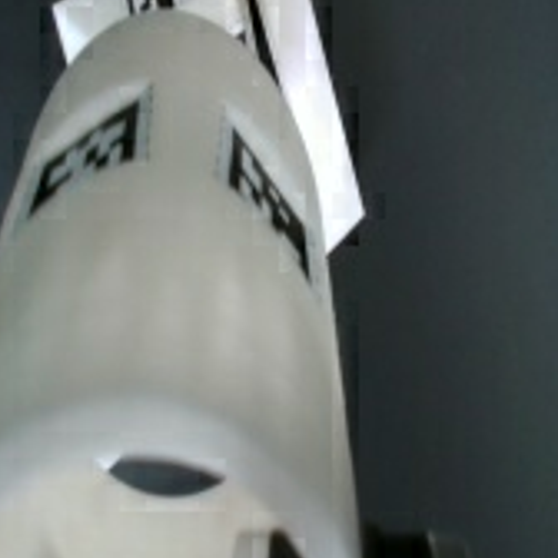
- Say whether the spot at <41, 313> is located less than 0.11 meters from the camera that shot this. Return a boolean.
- true
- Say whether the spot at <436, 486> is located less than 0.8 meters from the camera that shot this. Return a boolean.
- true
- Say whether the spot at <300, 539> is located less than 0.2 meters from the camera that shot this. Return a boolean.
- true
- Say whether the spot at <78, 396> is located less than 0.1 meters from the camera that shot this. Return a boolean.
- true
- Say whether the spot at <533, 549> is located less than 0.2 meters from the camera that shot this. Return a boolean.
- false
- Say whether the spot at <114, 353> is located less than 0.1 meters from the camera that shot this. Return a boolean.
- true
